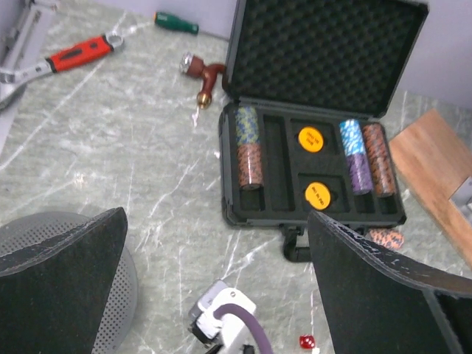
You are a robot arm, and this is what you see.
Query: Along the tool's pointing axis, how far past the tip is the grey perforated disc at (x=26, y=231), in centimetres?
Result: 10.6 cm
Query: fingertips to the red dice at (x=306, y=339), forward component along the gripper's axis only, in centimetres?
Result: 3.6 cm
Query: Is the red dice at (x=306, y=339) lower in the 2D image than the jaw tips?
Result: yes
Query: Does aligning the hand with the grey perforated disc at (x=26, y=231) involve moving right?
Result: no
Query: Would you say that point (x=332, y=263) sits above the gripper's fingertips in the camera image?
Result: no
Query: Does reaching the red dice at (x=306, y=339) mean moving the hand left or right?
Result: right
